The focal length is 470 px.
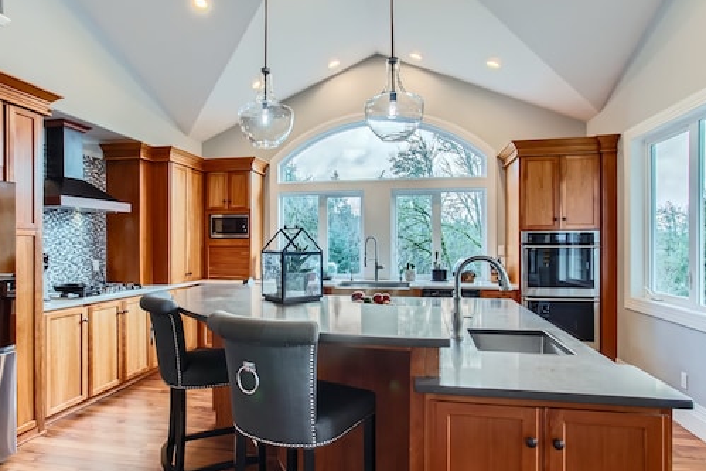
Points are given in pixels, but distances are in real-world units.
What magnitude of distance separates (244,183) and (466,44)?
2.93 m

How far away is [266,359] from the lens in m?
1.55

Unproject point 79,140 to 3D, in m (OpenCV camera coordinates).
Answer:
(-2.49, -0.86, 4.18)

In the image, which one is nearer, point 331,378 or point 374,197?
point 331,378

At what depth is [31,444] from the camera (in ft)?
9.60

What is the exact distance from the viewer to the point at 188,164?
547 centimetres

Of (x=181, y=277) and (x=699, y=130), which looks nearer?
(x=699, y=130)

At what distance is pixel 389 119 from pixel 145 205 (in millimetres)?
3308

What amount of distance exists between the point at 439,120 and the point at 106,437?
4713mm

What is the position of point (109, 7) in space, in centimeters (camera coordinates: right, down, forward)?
(-207, -193, 396)

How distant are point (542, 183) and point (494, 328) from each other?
2886mm

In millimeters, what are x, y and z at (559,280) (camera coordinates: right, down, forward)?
(2038, 454, 4756)

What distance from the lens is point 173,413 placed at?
2.31 metres

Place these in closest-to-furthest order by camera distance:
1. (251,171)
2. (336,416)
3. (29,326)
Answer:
(336,416) → (29,326) → (251,171)

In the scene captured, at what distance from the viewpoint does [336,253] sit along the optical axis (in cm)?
612

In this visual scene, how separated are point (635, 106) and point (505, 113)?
1.58 m

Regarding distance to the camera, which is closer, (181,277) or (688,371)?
(688,371)

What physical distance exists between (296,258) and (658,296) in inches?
132

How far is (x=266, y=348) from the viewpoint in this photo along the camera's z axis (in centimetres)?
154

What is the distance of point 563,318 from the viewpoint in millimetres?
4737

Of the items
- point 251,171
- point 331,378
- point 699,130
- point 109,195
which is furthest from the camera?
point 251,171

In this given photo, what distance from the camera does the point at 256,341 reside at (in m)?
1.52

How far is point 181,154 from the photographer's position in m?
5.26
